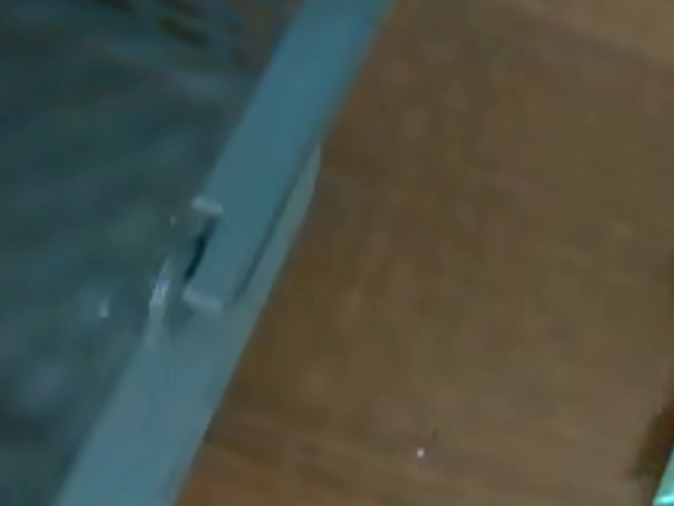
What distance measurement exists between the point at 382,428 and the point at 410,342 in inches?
1.69

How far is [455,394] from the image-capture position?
47.9cm

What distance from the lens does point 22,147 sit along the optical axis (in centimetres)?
48.8

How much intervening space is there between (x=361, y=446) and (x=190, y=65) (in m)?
0.20

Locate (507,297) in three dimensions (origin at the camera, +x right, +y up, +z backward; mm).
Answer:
(85, -22, -489)

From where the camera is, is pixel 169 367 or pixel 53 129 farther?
pixel 53 129

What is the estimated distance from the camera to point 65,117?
1.609ft

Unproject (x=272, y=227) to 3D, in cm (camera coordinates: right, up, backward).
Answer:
(-1.2, 0.5, -21.9)

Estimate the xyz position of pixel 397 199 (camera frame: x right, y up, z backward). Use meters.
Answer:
(0.032, 0.027, -0.504)

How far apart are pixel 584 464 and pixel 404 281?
0.413 ft

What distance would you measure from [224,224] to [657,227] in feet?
1.12

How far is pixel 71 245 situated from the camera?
1.560ft

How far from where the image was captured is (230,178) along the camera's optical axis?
0.21 m

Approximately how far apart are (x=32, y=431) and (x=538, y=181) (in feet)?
0.85

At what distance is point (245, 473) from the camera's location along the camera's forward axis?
1.558 feet

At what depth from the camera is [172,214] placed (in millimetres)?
476

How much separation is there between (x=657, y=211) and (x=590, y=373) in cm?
9.3

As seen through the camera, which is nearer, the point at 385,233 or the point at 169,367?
the point at 169,367

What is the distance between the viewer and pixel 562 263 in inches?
19.38

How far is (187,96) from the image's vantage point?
0.49 m
